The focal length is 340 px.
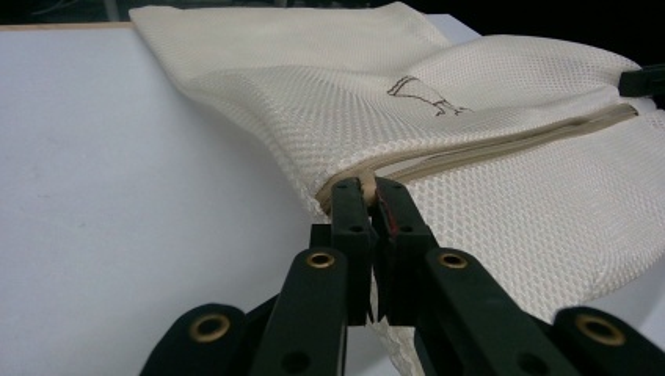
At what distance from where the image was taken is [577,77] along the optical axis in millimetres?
334

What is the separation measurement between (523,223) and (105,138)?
278 millimetres

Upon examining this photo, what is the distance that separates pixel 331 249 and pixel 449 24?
626mm

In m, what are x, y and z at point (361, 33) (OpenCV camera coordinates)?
(0.039, -0.211, 0.462)

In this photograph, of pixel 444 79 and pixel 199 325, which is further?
pixel 444 79

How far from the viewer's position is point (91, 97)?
26.6 centimetres

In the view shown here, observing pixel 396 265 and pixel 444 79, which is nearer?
pixel 396 265

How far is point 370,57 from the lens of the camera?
424 mm

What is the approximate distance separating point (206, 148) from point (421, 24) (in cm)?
39.7

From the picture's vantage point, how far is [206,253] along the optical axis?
204 millimetres

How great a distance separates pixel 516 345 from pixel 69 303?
0.662ft

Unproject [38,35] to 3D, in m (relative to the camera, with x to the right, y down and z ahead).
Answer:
(-0.263, -0.137, 0.303)

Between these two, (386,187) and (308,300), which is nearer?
(308,300)

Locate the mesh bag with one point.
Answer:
(471, 124)

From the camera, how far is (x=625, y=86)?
32.1 cm

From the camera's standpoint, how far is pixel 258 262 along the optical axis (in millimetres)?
208

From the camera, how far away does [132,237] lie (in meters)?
0.20

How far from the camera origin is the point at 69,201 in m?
0.20
